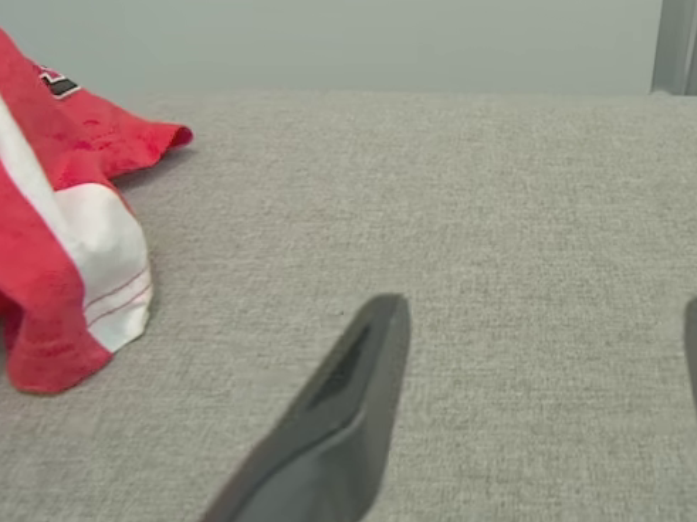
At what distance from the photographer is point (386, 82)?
70.3cm

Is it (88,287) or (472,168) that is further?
(472,168)

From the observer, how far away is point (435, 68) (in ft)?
2.246

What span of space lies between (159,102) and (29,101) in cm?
14.0

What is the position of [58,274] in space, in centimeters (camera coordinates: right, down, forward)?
(-7.7, 0.4, 21.3)

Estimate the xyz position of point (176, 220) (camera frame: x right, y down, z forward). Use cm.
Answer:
(-6.4, -1.5, 29.1)

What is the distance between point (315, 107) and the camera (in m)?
0.372

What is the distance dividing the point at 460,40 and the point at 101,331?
523mm

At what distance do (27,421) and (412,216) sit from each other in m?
0.139

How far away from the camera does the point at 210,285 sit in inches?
9.91

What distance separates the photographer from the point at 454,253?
0.805 ft

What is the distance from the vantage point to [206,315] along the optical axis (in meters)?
0.239

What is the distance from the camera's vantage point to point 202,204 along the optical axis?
298 millimetres

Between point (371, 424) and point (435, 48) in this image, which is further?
point (435, 48)

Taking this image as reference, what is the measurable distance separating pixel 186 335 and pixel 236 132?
0.150 metres

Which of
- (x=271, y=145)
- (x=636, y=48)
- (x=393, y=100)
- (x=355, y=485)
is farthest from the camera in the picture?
(x=636, y=48)

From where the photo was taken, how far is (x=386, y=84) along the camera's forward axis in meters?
0.703

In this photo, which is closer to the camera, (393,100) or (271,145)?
(271,145)

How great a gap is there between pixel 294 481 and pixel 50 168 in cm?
20.5

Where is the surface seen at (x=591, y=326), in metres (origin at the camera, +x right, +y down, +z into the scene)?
(0.075, 0.021, 0.205)

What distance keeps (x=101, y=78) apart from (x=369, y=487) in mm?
737

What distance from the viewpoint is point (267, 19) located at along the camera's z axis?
0.687 meters

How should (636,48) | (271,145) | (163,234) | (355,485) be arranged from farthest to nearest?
(636,48), (271,145), (163,234), (355,485)
